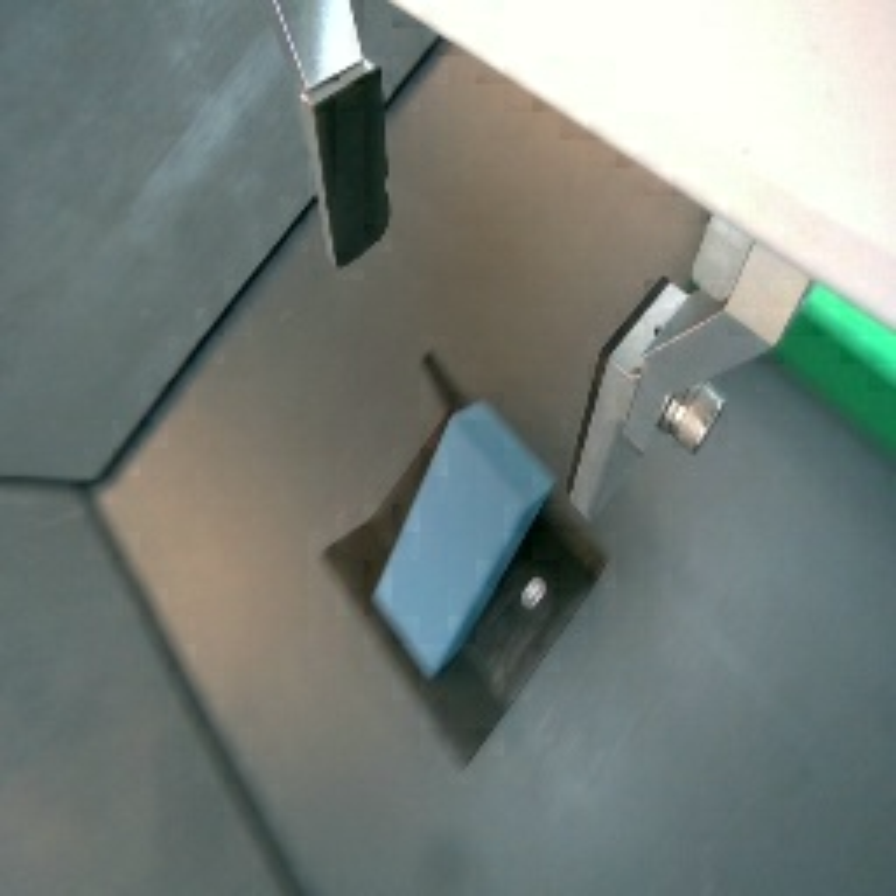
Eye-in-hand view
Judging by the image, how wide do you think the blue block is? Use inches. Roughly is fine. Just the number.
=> 2
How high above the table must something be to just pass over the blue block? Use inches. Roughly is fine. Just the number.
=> 4
